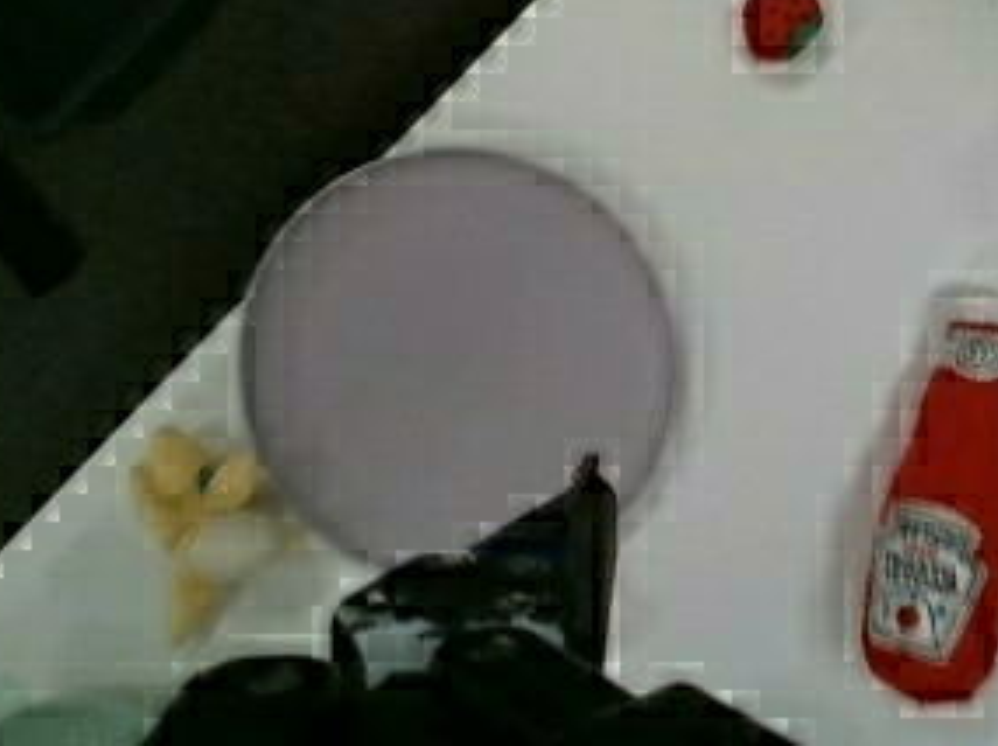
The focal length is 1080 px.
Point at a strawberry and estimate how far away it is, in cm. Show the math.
Location: (779, 12)
Edges: (744, 21), (821, 21)
Size in pixels = 821 − 744 = 77 px
Actual size ≈ 3.8 cm
Depth = focal length × actual size / size in pixels = 1080 × 3.8 / 77 = 53.3 cm
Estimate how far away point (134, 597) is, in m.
0.529
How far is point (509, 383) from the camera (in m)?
0.537
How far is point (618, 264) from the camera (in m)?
0.537
